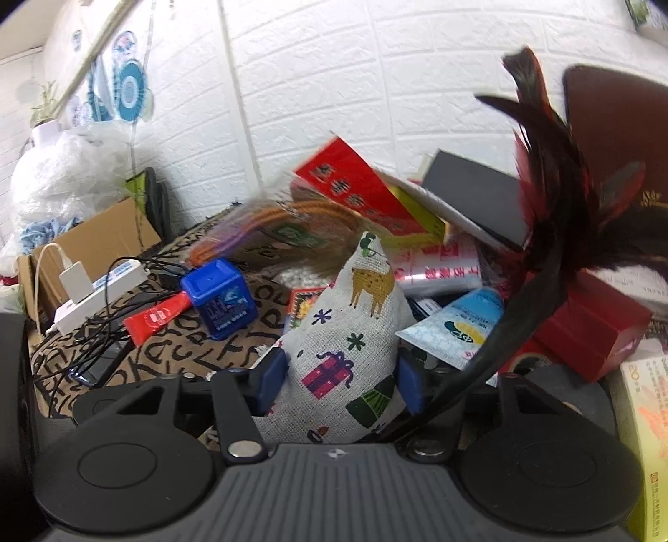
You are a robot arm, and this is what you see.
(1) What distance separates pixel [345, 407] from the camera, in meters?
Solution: 0.117 m
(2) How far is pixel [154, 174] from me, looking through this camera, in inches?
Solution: 27.9 in
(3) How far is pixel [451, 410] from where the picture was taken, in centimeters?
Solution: 7.0 cm
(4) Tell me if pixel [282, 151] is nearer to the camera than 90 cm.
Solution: Yes
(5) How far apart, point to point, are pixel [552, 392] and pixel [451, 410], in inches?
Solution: 3.8 in
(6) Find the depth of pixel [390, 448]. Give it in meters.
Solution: 0.058 m
